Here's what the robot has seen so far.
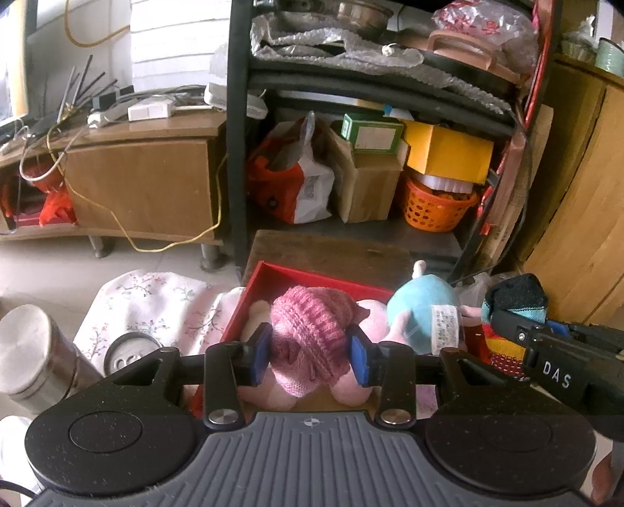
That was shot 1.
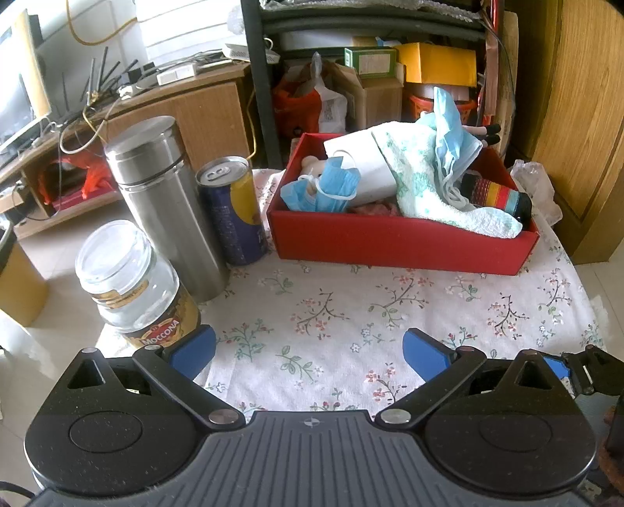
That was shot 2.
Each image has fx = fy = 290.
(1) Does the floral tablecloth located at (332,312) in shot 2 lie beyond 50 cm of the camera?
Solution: No
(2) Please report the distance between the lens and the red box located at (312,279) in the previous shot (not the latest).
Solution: 32.0 cm.
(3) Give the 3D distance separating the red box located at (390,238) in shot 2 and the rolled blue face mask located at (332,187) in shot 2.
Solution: Best guess: 7.4 cm.
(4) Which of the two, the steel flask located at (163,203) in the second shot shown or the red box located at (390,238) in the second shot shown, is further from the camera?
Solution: The red box, it's more distant.
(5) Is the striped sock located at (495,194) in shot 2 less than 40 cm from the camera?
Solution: Yes
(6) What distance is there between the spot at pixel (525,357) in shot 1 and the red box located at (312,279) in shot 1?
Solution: Looks like 23.5 cm.
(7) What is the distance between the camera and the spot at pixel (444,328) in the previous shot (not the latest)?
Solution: About 23.0 cm.
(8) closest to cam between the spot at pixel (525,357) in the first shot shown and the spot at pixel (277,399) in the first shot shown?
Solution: The spot at pixel (525,357) in the first shot shown is the nearer one.
